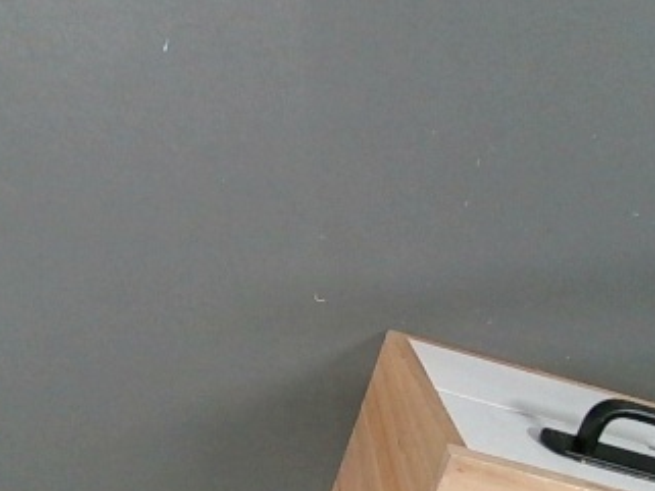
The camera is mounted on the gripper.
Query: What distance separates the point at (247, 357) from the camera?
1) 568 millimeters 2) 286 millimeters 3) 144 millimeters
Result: 1) 568 millimeters
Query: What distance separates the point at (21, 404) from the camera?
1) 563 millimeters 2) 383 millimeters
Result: 1) 563 millimeters
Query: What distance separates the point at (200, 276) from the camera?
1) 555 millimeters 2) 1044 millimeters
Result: 1) 555 millimeters
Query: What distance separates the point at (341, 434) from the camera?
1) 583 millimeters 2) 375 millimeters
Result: 1) 583 millimeters
